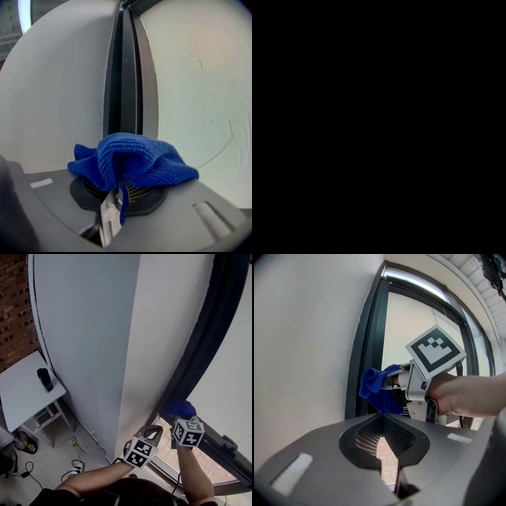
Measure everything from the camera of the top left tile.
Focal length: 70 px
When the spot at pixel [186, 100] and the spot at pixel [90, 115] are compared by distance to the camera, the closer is the spot at pixel [186, 100].
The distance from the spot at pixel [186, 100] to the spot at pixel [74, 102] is 22.6 cm.
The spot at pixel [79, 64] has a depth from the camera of 12.6 cm.
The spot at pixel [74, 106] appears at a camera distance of 13.5 cm.
